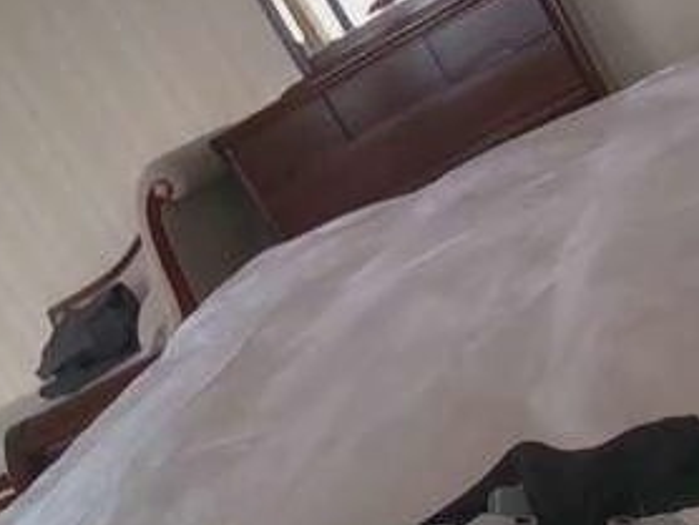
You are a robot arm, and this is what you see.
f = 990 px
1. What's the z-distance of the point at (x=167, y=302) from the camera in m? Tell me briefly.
From the viewpoint of this photo, the point at (x=167, y=302) is 3.07 metres away.
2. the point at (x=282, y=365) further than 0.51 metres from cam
Yes
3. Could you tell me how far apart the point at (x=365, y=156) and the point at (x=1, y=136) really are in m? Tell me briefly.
The point at (x=365, y=156) and the point at (x=1, y=136) are 1.56 metres apart.
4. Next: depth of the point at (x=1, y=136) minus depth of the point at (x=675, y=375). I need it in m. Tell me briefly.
The difference in camera distance, the point at (x=1, y=136) minus the point at (x=675, y=375), is 3.41 metres.
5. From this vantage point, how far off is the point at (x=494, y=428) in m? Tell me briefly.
From the viewpoint of this photo, the point at (x=494, y=428) is 0.51 metres away.
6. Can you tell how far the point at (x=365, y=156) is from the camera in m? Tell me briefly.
Looking through the camera, the point at (x=365, y=156) is about 3.02 metres away.
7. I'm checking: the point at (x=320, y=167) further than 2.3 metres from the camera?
Yes
